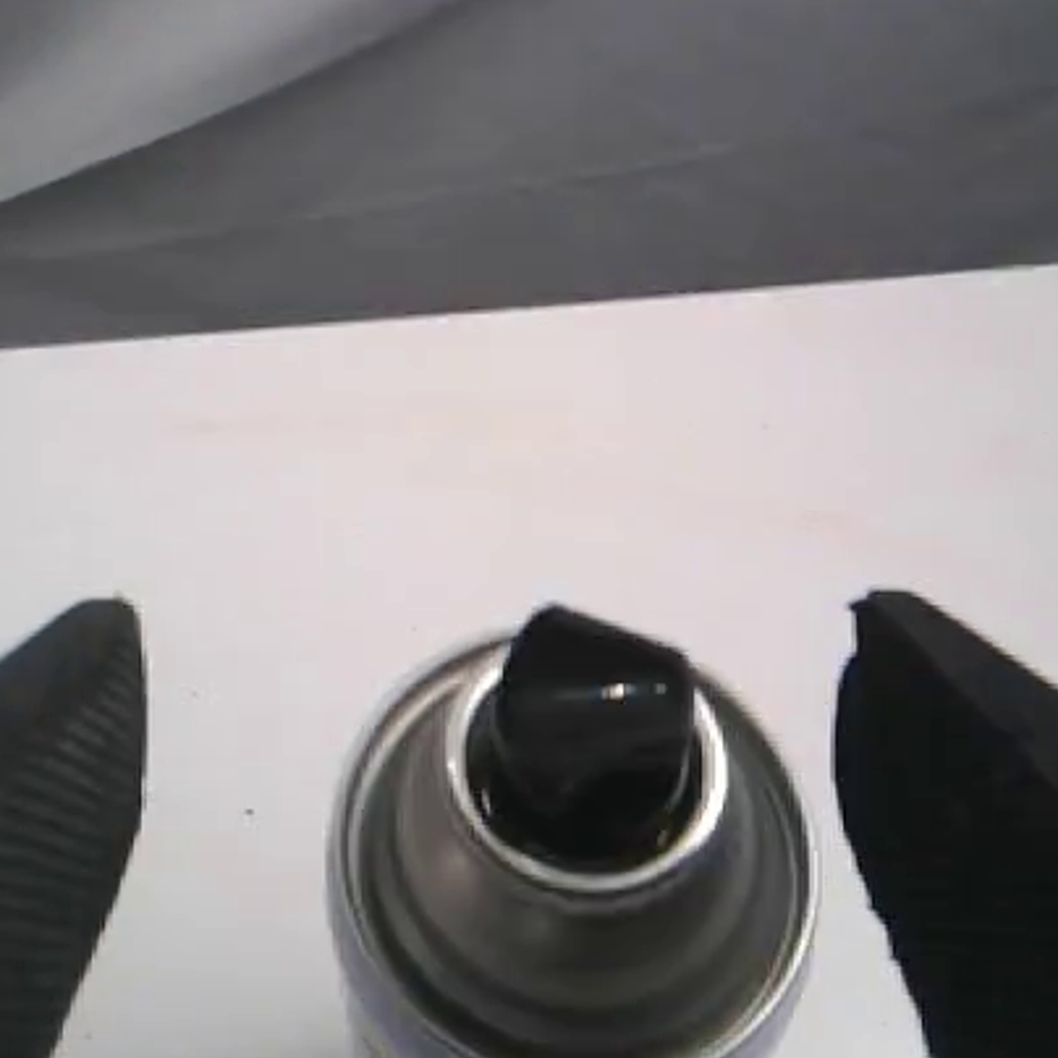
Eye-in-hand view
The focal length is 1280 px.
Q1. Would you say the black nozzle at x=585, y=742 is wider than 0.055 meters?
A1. No.

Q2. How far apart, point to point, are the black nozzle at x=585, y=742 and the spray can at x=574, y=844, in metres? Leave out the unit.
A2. 0.012

